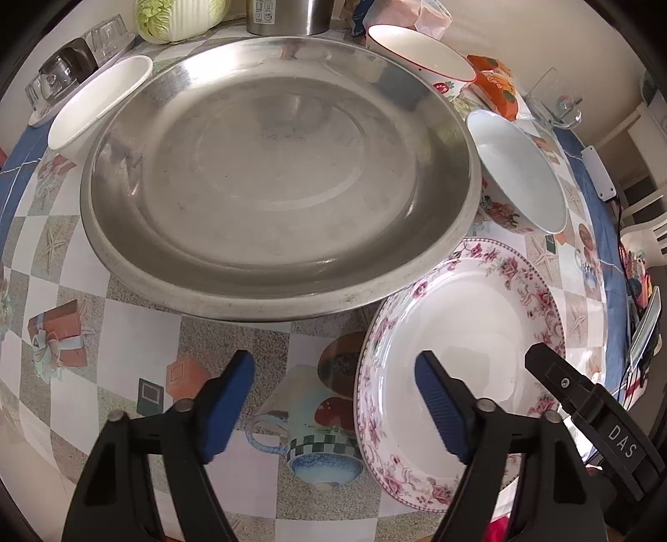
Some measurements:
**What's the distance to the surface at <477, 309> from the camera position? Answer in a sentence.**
From the look of it, the surface at <477, 309> is 6.1 inches from the camera.

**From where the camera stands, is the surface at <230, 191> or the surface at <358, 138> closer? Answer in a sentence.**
Comparing how far the surface at <230, 191> and the surface at <358, 138> are from the camera, the nearer is the surface at <230, 191>.

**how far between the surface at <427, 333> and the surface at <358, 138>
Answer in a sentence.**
The straight-line distance between the surface at <427, 333> and the surface at <358, 138> is 5.2 inches.

